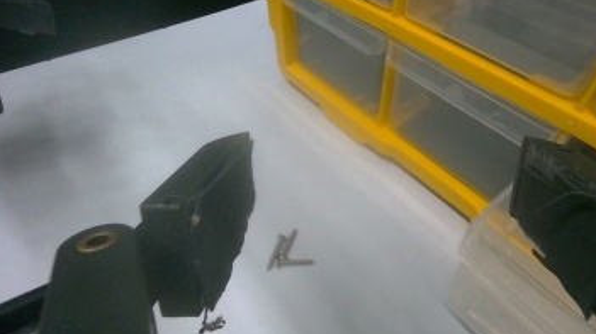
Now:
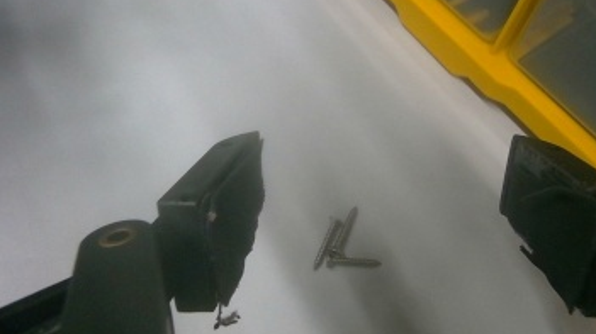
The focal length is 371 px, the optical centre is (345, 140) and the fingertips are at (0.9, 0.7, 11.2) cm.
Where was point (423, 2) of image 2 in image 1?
[337, 101]
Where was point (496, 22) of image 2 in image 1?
[378, 108]
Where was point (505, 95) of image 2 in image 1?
[391, 151]
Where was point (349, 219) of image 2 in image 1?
[291, 236]
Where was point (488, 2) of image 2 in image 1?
[375, 97]
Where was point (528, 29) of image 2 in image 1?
[395, 109]
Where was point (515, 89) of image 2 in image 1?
[397, 147]
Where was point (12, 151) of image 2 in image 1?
[49, 216]
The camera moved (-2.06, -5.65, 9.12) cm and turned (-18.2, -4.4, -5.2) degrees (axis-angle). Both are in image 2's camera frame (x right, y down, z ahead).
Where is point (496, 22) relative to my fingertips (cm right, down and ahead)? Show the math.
In image 1: (378, 108)
Lens distortion: small
With the camera's turn undone = (378, 108) rotated by (18.2, 4.4, 5.2) degrees = (420, -14)
Parallax in x = 420 - 496 = -76 px
Pixels from centre = 420 - 345 = 75 px
Depth = (focal length · move right - pixels from centre · move ahead) / parallax = (371 · (-2.06) - 75 · 9.12) / (-76) = (-764.26 - 684) / (-76) = -1448.26 / (-76) = 19.1 cm
Right of the camera = (x - centre x) · depth / focal length = (496 - 345) · 19.1 / 371 = 7.8 cm
Down from the camera = (y - centre y) · depth / focal length = (22 - 140) · 19.1 / 371 = -6.1 cm
From the fingertips = (right, down, depth) - fingertips = (7.8, -6.1, 19.1) - (0.9, 0.7, 11.2) = (6.9, -6.8, 7.9) cm
Between the fingers? no
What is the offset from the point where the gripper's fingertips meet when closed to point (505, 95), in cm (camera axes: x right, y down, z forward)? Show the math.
In image 1: (391, 151)
Lens distortion: small
With the camera's turn undone = (391, 151) rotated by (18.2, 4.4, 5.2) degrees = (427, 35)
Parallax in x = 427 - 505 = -78 px
Pixels from centre = 427 - 345 = 82 px
Depth = (focal length · move right - pixels from centre · move ahead) / parallax = (371 · (-2.06) - 82 · 9.12) / (-78) = (-764.26 - 747.84) / (-78) = -1512.1 / (-78) = 19.4 cm
Right of the camera = (x - centre x) · depth / focal length = (505 - 345) · 19.4 / 371 = 8.4 cm
Down from the camera = (y - centre y) · depth / focal length = (95 - 140) · 19.4 / 371 = -2.4 cm
From the fingertips = (right, down, depth) - fingertips = (8.4, -2.4, 19.4) - (0.9, 0.7, 11.2) = (7.5, -3.1, 8.2) cm
Between the fingers? no
